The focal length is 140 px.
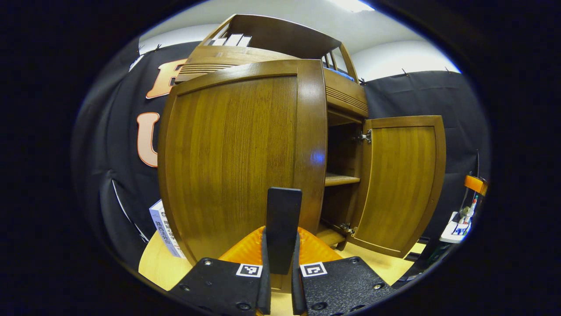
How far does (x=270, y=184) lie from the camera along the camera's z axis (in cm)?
15.5

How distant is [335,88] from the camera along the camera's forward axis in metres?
0.32

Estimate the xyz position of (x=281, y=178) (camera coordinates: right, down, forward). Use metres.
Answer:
(0.002, 0.023, 0.154)

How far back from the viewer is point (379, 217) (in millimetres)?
328

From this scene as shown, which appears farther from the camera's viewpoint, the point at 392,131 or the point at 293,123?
the point at 392,131

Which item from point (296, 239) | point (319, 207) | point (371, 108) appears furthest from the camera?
point (371, 108)

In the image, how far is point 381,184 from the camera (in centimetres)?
33.0

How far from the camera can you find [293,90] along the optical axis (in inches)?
5.76

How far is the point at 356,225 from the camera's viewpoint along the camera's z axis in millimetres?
411

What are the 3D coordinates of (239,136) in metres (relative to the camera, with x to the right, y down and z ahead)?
(-0.047, -0.031, 0.158)

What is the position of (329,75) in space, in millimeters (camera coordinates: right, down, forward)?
(146, -281, 319)

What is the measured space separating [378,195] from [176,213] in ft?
1.70

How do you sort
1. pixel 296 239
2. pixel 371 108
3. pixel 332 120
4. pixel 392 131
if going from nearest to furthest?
1. pixel 296 239
2. pixel 392 131
3. pixel 332 120
4. pixel 371 108

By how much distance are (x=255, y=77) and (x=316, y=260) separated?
21.9cm

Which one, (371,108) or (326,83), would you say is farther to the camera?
(371,108)

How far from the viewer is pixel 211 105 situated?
15.7 centimetres

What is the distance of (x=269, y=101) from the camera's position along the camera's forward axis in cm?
15.3

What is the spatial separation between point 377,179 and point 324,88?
1.178ft

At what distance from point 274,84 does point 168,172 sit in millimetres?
223

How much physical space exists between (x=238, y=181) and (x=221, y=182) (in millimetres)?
23

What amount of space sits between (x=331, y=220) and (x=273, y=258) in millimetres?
545

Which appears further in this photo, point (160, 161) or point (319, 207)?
point (160, 161)

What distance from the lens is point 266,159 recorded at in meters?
0.16
